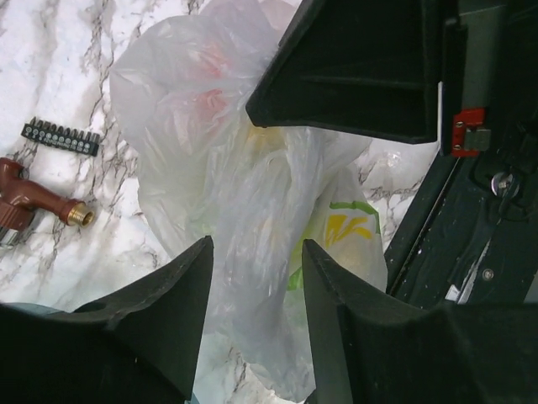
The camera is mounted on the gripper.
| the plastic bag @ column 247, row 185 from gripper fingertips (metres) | 0.03 |
